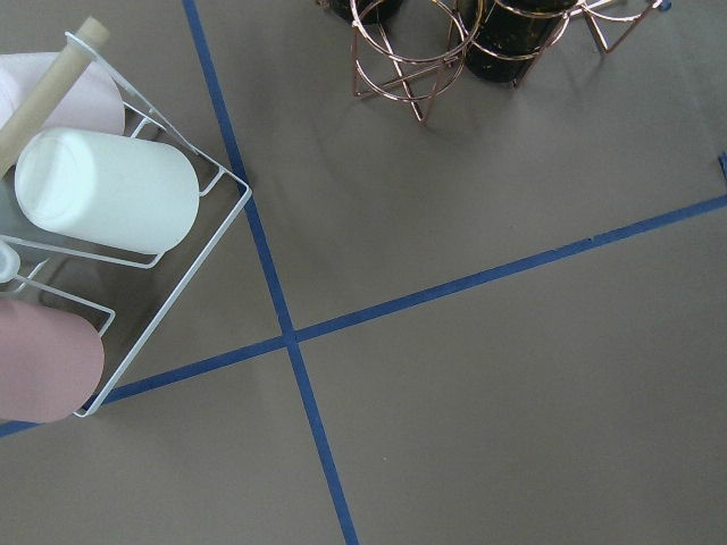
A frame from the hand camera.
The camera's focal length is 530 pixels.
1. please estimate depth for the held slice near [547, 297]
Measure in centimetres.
Not in the image
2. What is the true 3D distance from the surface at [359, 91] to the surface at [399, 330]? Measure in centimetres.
20.8cm
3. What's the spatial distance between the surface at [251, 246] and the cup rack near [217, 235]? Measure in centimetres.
2.9cm
